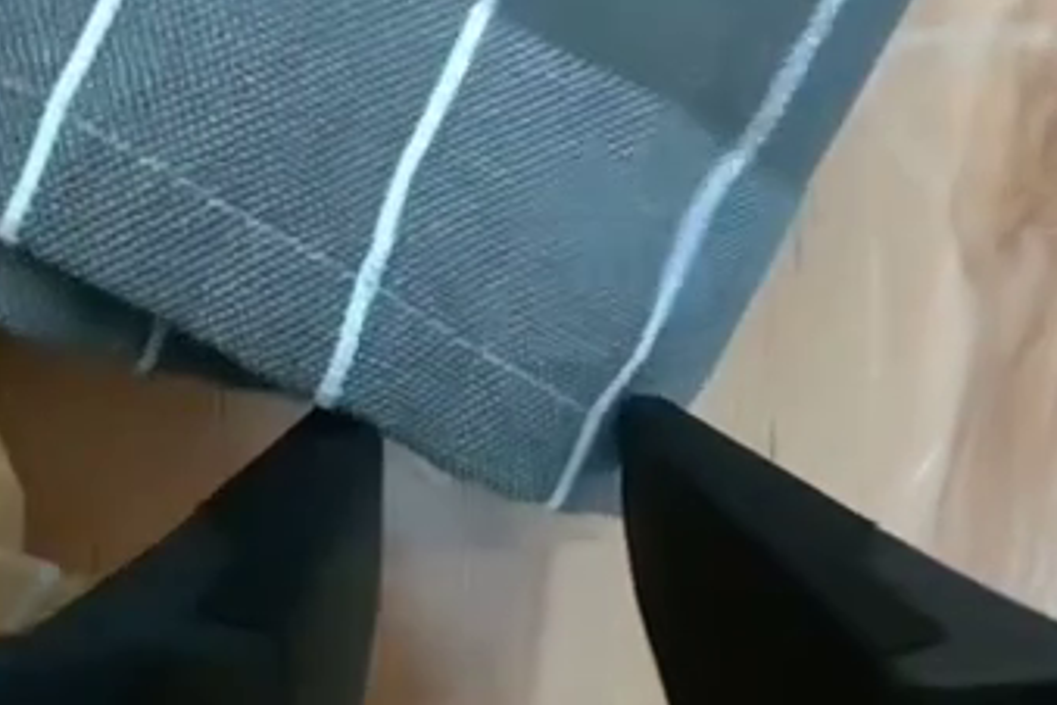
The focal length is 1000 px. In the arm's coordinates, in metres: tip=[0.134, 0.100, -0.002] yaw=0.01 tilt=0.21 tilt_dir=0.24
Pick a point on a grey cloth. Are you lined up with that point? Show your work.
Grey cloth: pixel (466, 42)
Going straight down, the gripper lands at: (512, 425)
Error right in the picture: about -0.009 m
Error up in the picture: about 0.042 m
Picture right, in the arm's axes = (cos(yaw), sin(yaw)) = (cos(0.01), sin(0.01)) = (1.000, 0.010)
Picture up, in the arm's axes = (-sin(yaw), cos(yaw)) = (-0.010, 1.000)
Move = error right * picture right + error up * picture up = -0.009 * (1.000, 0.010) + 0.042 * (-0.010, 1.000) = (-0.009, 0.042) m
Target = tip + move = (0.134, 0.100) + (-0.009, 0.042) = (0.125, 0.142) m
Length of the move = sqrt((-0.009)^2 + 0.042^2) = 0.043 m
Lined up (within 0.02 m)? 0.043 >= 0.02, so no
